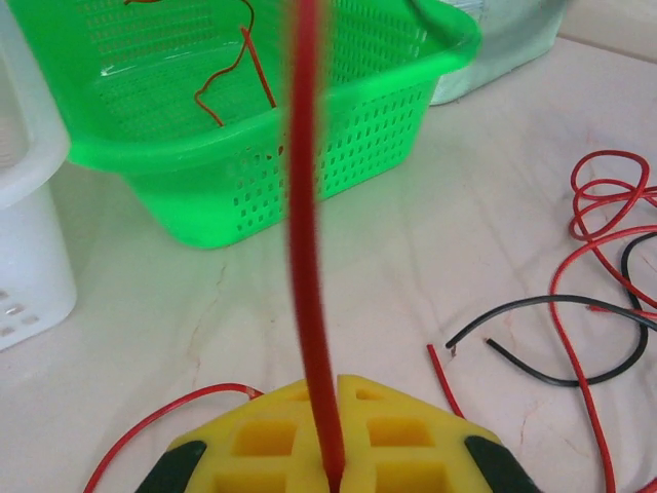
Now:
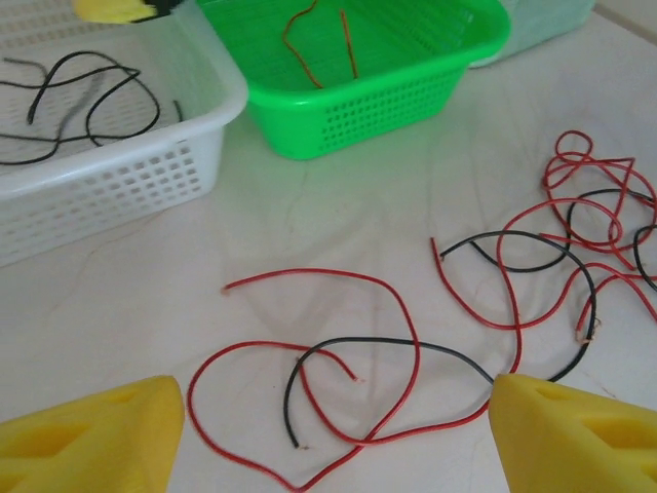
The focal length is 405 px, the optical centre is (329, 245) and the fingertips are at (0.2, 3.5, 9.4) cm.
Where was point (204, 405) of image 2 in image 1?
out of view
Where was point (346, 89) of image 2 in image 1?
[256, 125]
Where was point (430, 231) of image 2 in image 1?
[425, 329]
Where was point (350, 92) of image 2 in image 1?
[263, 129]
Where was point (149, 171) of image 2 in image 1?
out of view
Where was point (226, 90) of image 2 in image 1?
[32, 147]
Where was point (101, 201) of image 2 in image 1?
out of view
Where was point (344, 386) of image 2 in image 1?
out of view
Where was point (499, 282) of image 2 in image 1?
[558, 410]
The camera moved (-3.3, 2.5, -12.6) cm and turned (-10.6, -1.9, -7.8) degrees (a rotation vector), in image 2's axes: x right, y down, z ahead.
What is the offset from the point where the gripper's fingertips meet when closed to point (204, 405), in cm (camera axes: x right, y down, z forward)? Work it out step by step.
Match in image 1: out of view, so can't triangulate
Depth by eye ≈ 25.8 cm
Right of the camera = (x - centre x) * depth / focal length = (204 - 329) * 25.8 / 405 = -8.0 cm
Down from the camera = (y - centre y) * depth / focal length = (405 - 245) * 25.8 / 405 = 10.2 cm
Offset = (right, down, depth) - fingertips = (-8.0, 10.2, 25.8) - (0.2, 3.5, 9.4) = (-8.2, 6.7, 16.4) cm
Would the fingertips close on that exact spot? no
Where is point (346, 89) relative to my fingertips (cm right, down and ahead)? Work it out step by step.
Match in image 1: (256, 125)
Lens distortion: small
Corrected for the turn = (256, 125) rotated by (10.6, 1.9, 7.8) degrees = (288, 30)
Shift in y = 30 - 89 = -59 px
Pixels from centre = 30 - 245 = -215 px
Depth = (focal length * move down - pixels from centre * move ahead) / shift = (405 * 2.5 - (-215) * (-12.6)) / (-59) = (1012.5 - 2709) / (-59) = -1696.5 / (-59) = 28.8 cm
Right of the camera = (x - centre x) * depth / focal length = (346 - 329) * 28.8 / 405 = 1.2 cm
Down from the camera = (y - centre y) * depth / focal length = (89 - 245) * 28.8 / 405 = -11.1 cm
Offset = (right, down, depth) - fingertips = (1.2, -11.1, 28.8) - (0.2, 3.5, 9.4) = (1.0, -14.6, 19.4) cm
Would the fingertips close on that exact spot? no
